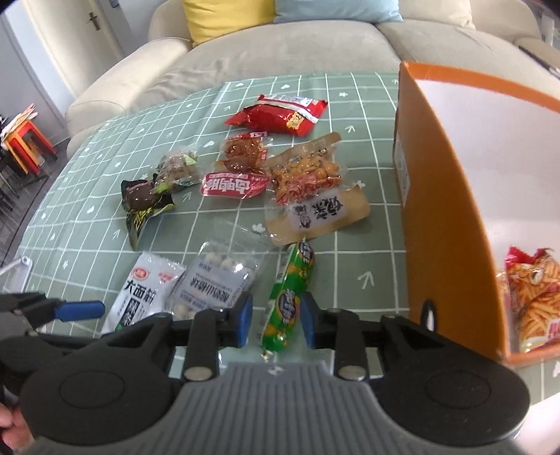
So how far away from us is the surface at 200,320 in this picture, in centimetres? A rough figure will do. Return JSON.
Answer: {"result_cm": 9}
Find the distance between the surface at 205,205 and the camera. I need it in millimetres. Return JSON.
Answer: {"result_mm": 275}
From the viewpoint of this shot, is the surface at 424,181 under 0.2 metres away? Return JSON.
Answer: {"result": true}
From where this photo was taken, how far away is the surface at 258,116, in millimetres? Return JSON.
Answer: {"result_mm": 318}
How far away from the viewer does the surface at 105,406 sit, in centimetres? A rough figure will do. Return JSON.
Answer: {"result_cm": 4}
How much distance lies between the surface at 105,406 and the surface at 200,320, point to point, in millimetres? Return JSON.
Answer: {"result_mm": 49}
